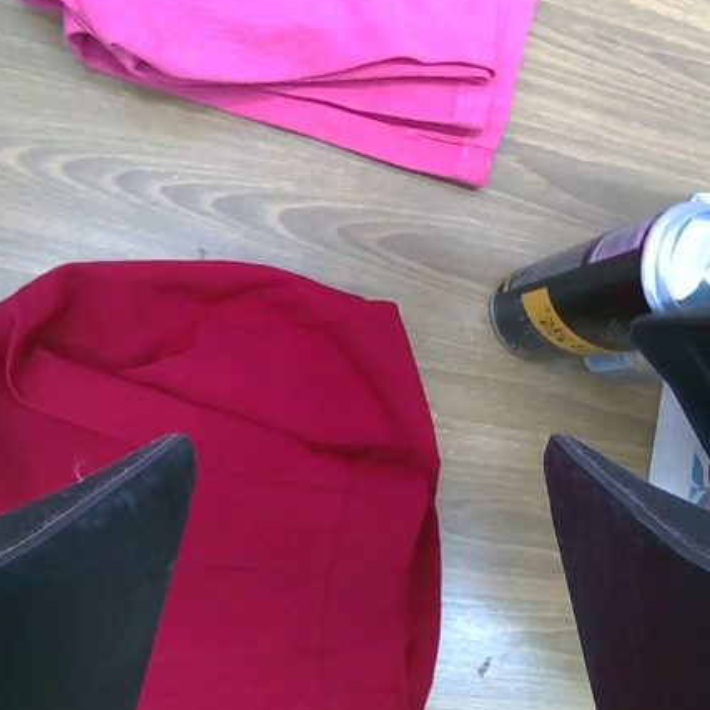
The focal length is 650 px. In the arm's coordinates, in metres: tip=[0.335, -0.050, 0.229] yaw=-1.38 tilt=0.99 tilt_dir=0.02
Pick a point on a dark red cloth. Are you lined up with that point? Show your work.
Dark red cloth: pixel (300, 631)
Spot straight below the gripper: (289, 439)
Gap right in the image ≈ 0.006 m
Gap up in the image ≈ -0.092 m
Image right, in the arm's axes = (cos(yaw), sin(yaw)) = (cos(-1.38), sin(-1.38)) = (0.190, -0.982)
Image up, in the arm's axes = (-sin(yaw), cos(yaw)) = (0.982, 0.190)
Move = gap right × image right + gap up × image up = 0.006 × (0.190, -0.982) + (-0.092) × (0.982, 0.190) = (-0.089, -0.023) m
Target = tip + move = (0.335, -0.050) + (-0.089, -0.023) = (0.246, -0.073) m
Length of the move = √((-0.089)² + (-0.023)²) = 0.092 m
Lined up (within 0.02 m)? 0.092 ≥ 0.02, so no
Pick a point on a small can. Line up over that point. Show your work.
Small can: pixel (687, 256)
Spot straight below the gripper: (289, 439)
Gap right in the image ≈ 0.138 m
Gap up in the image ≈ 0.071 m
Image right, in the arm's axes = (cos(yaw), sin(yaw)) = (cos(-1.38), sin(-1.38)) = (0.190, -0.982)
Image up, in the arm's axes = (-sin(yaw), cos(yaw)) = (0.982, 0.190)
Move = gap right × image right + gap up × image up = 0.138 × (0.190, -0.982) + 0.071 × (0.982, 0.190) = (0.096, -0.122) m
Target = tip + move = (0.335, -0.050) + (0.096, -0.122) = (0.431, -0.172) m
Length of the move = √(0.096² + (-0.122)²) = 0.155 m
Lined up before moving (within 0.02 m)? 0.155 ≥ 0.02, so no
